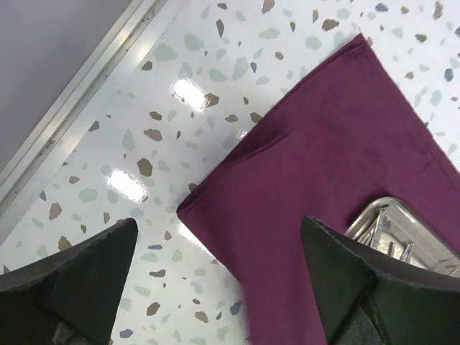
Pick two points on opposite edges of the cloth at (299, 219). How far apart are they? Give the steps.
Physical size ≈ 30.3 cm
Edge pixels: (228, 269), (427, 130)
Apparent size = √((427 - 228)² + (269 - 130)²) = 243 px
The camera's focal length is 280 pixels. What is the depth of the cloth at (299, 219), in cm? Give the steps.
Distance = focal length × physical size / apparent size = 280 × 30.3 / 243 = 34.9 cm
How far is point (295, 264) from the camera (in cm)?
35.5
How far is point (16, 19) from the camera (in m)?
0.198
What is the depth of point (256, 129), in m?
0.323
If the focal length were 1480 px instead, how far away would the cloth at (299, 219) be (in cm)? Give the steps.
Distance = focal length × physical size / apparent size = 1480 × 30.3 / 243 = 184.5 cm
